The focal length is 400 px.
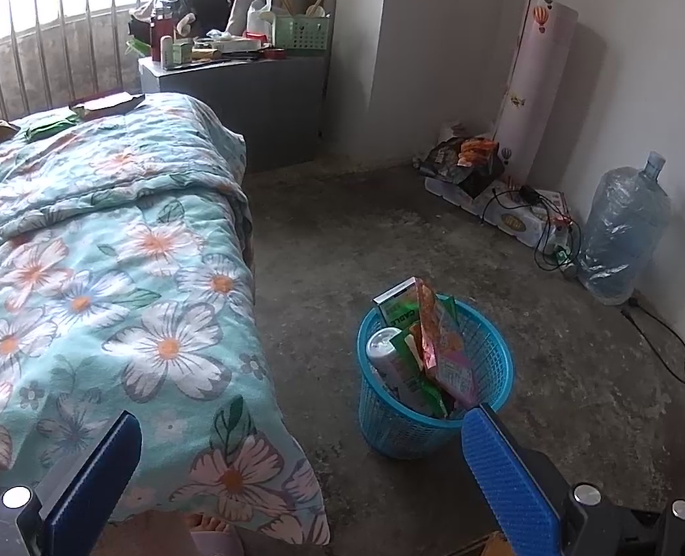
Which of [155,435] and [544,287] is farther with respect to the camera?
[544,287]

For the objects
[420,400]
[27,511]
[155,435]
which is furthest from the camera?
[420,400]

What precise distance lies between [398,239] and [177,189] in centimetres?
89.4

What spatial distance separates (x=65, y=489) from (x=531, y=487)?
10.1 centimetres

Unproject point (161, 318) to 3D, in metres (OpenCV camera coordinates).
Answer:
(-0.111, 0.024, 0.227)

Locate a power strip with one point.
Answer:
(529, 194)

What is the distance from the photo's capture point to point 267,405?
20.7 centimetres

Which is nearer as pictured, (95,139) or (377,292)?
(95,139)

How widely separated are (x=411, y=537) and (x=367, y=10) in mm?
1453

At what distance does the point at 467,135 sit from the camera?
1.516 metres

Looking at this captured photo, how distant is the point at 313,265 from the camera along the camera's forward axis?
104.3cm

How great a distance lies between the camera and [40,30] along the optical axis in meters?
1.431

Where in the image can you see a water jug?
(622, 227)

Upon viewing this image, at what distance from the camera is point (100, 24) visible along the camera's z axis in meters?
1.634

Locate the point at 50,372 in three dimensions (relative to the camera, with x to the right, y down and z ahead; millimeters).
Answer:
(-162, 51, 177)

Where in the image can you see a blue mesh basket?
[489,358]

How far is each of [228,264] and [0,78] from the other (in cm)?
245.4

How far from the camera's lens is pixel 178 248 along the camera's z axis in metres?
0.280

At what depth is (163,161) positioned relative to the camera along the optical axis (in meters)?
0.359

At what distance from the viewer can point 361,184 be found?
1.390 m

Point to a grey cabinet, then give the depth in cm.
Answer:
[251, 94], 115.4 cm
